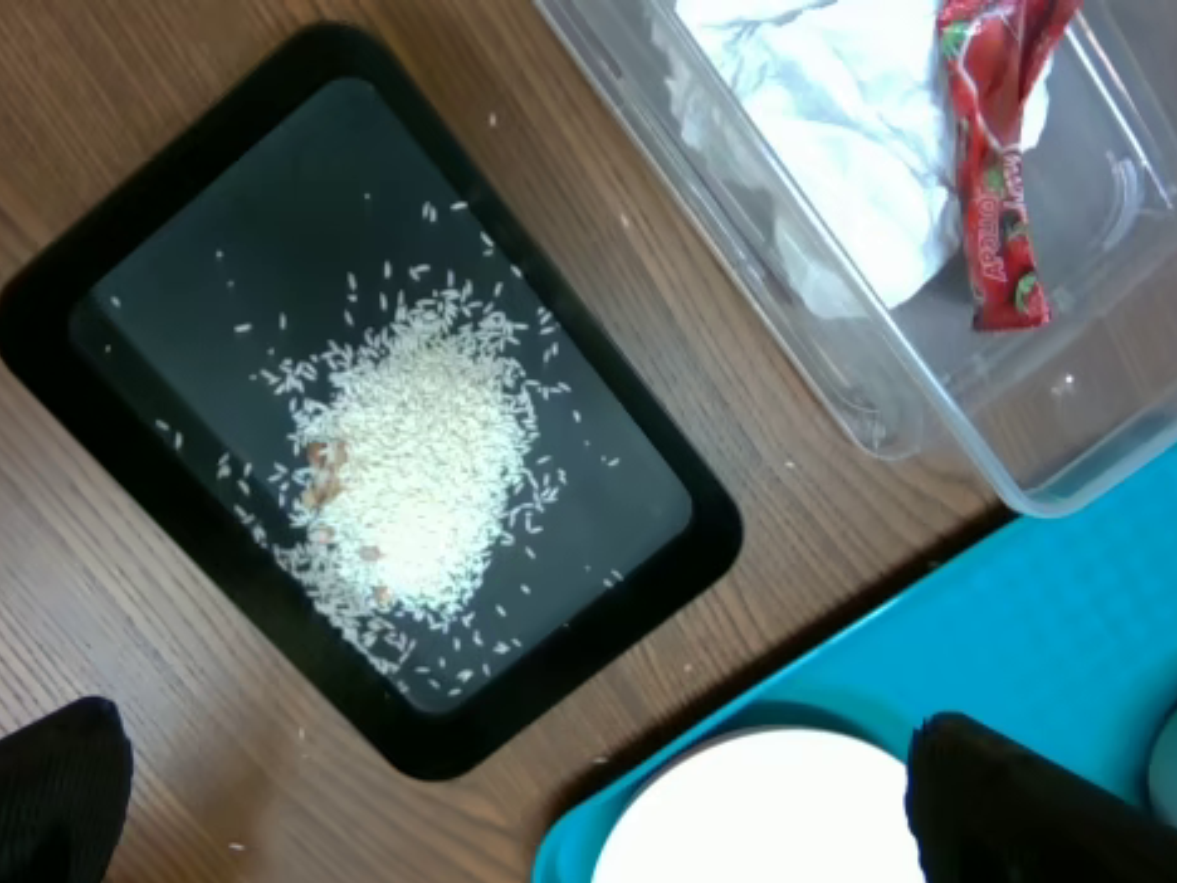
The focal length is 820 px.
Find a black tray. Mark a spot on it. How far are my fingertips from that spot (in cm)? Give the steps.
Where the fingertips would meet: at (515, 745), depth ≈ 9.5 cm
Black tray: at (277, 202), depth ≈ 33.9 cm
Ahead = object depth - fingertip depth = 33.9 - 9.5 = 24.4 cm
Right of the fingertips ≈ -10.1 cm
Down from the fingertips ≈ -13.9 cm
Straight-line distance = √(ahead² + right² + down²) = √(24.4² + (-10.1)² + (-13.9)²) = 29.8 cm
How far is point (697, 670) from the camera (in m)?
0.402
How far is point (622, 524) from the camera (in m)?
0.381
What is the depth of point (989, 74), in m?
0.320
